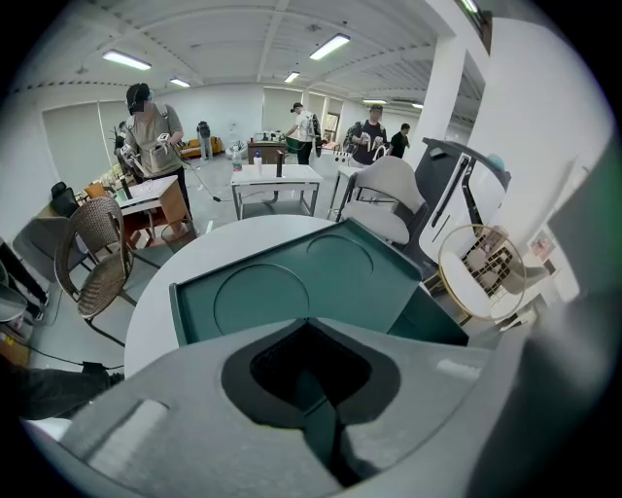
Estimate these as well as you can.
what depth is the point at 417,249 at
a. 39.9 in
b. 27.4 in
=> a
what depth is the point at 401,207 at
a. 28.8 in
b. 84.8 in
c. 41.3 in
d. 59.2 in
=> c
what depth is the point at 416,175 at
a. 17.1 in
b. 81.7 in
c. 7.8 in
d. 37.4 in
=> d
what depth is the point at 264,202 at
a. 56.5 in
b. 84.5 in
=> a
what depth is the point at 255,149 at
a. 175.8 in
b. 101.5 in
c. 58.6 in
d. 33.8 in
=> b
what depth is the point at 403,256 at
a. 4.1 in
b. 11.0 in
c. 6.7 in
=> c
